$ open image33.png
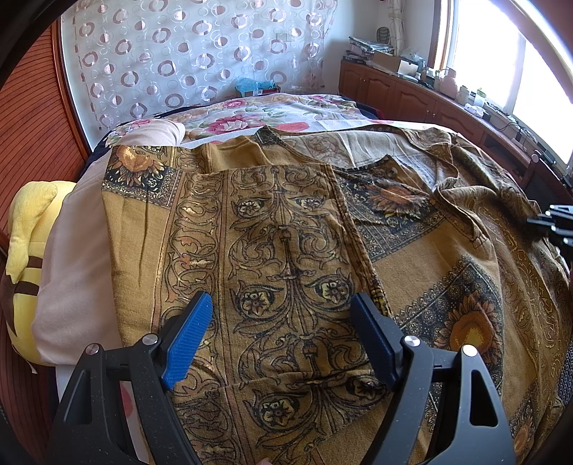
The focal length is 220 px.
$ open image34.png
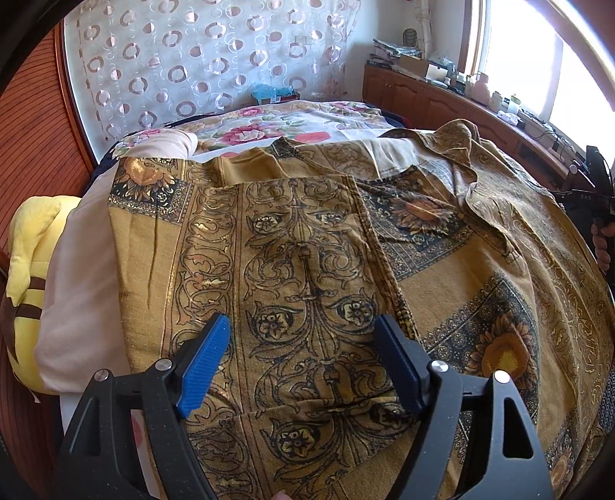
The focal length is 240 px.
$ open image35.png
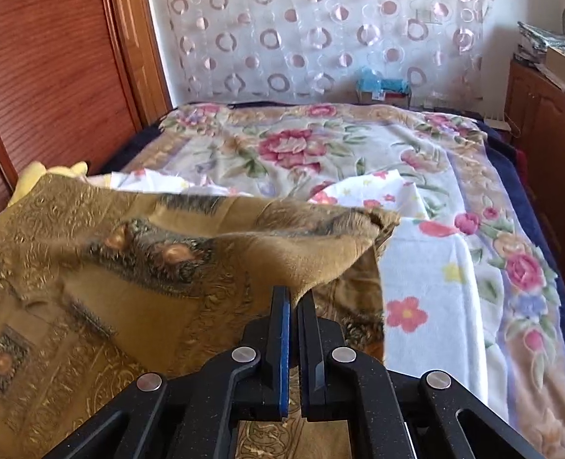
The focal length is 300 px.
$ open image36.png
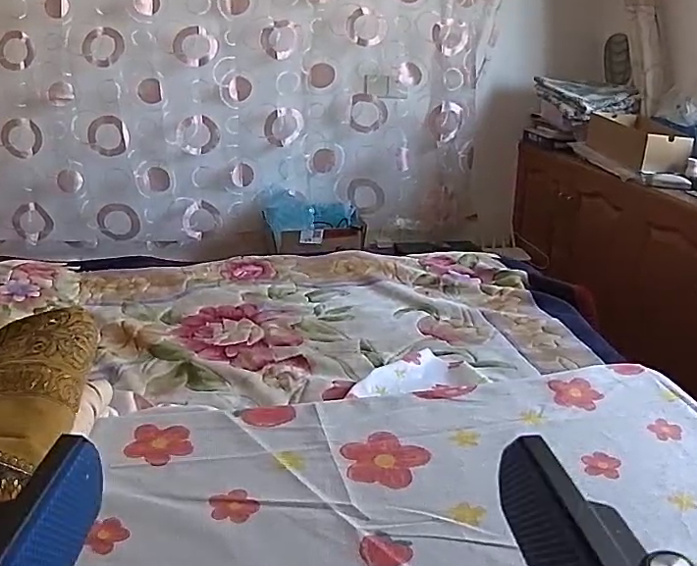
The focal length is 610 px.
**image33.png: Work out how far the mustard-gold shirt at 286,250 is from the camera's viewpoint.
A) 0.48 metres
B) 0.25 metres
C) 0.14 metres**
C

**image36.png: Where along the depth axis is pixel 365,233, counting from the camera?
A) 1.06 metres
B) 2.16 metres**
B

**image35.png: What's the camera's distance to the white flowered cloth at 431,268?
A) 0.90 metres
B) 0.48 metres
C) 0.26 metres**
C

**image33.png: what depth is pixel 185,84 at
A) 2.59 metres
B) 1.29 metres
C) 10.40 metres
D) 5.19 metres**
B

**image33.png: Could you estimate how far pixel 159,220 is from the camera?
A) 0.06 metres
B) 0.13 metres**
B

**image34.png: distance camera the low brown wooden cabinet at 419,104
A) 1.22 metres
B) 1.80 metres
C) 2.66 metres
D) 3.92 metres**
A

